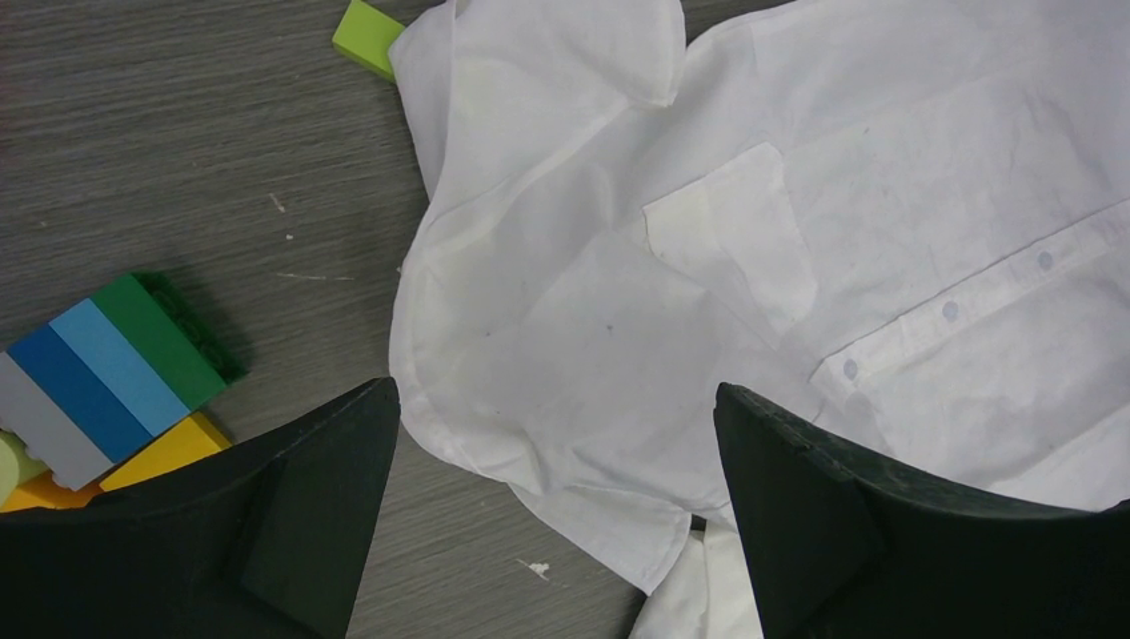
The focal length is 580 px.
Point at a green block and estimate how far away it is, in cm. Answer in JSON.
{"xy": [139, 302], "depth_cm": 24.8}
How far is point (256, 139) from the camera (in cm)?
28.2
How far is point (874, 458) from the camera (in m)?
0.093
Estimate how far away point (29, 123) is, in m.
0.259
